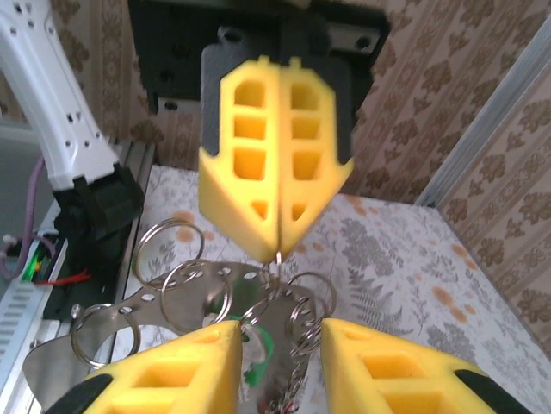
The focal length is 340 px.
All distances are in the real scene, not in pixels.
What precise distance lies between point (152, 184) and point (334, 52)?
1.775 ft

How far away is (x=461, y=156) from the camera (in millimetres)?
841

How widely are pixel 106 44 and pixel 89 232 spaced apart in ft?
1.244

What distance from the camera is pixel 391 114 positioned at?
2.477 feet

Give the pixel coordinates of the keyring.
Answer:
[277,260]

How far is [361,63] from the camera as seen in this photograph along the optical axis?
151mm

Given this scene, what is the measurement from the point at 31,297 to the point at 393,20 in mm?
722

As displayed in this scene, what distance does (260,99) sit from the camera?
114mm

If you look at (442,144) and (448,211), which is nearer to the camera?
(442,144)

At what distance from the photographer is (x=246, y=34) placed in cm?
11.8

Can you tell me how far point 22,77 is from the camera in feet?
1.053

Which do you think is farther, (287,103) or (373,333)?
(287,103)

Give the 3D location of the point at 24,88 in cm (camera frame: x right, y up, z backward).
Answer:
(-24.9, 11.6, -32.6)

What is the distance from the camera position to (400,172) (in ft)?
2.865

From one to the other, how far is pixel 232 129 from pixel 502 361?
0.648 metres

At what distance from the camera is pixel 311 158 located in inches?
4.41

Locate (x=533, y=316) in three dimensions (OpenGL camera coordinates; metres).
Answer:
(0.505, -0.218, -0.657)

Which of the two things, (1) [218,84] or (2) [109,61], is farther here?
(2) [109,61]
